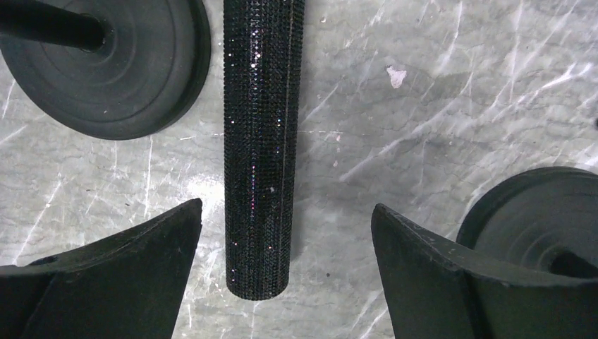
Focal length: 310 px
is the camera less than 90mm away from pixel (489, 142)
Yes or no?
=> no
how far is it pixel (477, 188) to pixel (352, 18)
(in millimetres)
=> 128
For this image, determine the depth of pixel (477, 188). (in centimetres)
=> 18.9
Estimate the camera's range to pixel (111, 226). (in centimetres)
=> 20.7
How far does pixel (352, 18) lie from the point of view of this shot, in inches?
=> 6.6
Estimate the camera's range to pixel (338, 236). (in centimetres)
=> 20.2
